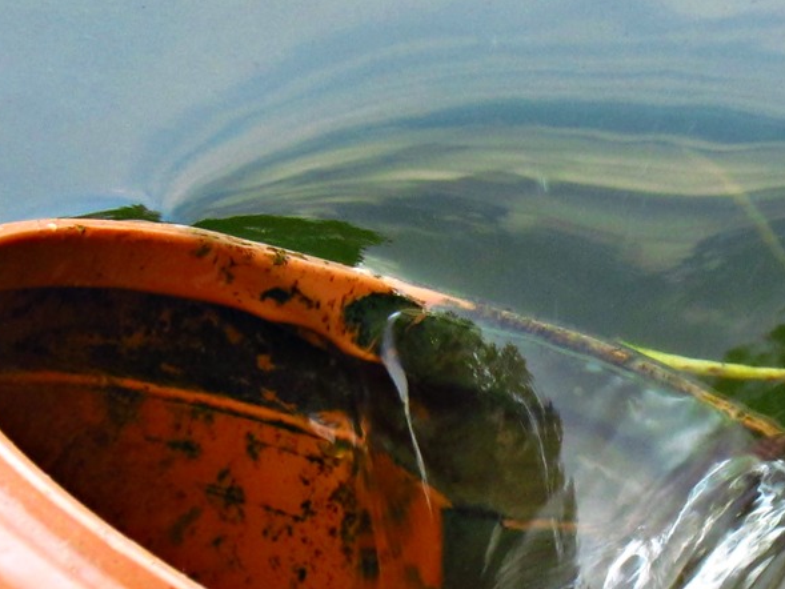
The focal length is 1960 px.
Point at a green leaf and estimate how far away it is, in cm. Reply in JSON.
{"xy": [300, 235], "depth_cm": 49.3}
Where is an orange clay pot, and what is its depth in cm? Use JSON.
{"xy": [169, 569], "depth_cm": 31.3}
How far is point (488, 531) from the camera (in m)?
0.44
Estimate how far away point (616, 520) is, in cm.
44.5
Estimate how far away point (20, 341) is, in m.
0.38
